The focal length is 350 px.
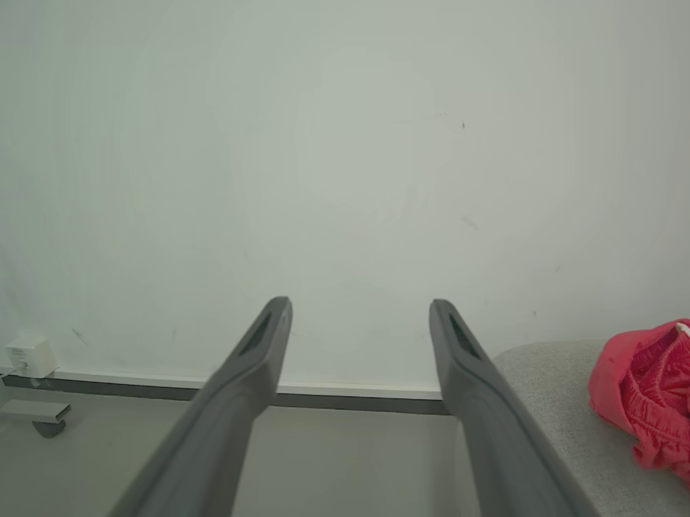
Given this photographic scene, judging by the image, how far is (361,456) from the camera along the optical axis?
0.652m

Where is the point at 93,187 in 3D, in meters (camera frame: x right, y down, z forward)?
(-0.484, -0.137, 0.706)

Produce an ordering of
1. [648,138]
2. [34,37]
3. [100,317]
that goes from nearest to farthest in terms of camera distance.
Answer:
[648,138] < [34,37] < [100,317]

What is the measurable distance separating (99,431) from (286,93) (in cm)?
81.1

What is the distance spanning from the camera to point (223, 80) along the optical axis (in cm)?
59.8

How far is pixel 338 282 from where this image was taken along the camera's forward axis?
679mm

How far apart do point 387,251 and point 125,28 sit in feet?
1.844

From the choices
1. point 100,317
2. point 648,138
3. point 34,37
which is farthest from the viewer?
point 100,317

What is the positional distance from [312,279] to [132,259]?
14.90 inches

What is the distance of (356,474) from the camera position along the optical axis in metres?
0.617

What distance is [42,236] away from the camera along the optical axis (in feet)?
2.513

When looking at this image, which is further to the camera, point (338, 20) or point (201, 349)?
point (201, 349)

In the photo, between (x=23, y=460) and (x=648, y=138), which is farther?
(x=23, y=460)

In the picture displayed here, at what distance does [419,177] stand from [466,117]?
0.370 ft

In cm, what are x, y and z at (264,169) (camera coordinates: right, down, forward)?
(-13.9, -15.3, 63.3)

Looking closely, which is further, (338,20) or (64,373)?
(64,373)

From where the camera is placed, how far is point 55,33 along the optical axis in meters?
0.621

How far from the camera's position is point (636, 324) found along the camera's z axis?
0.593 metres

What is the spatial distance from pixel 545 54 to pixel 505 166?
158 millimetres

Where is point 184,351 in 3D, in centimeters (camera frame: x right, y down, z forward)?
(-36.5, 21.2, 80.0)

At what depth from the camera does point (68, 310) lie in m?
0.821

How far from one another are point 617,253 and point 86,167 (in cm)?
97.3

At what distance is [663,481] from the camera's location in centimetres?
21.1
